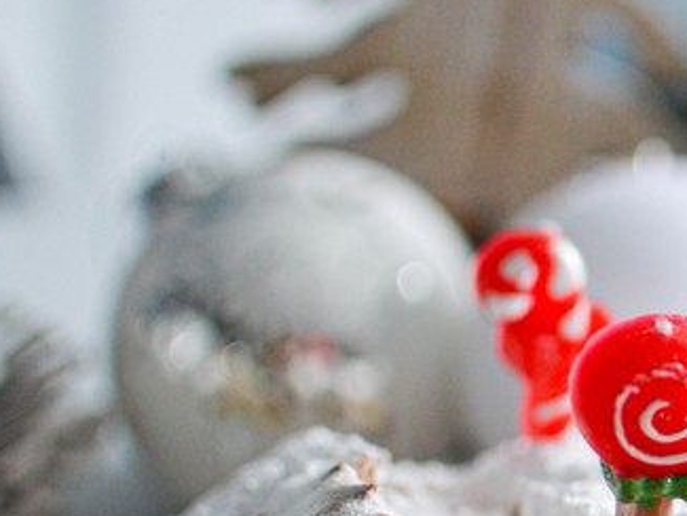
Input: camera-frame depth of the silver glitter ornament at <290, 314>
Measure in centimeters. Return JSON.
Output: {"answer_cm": 47.3}
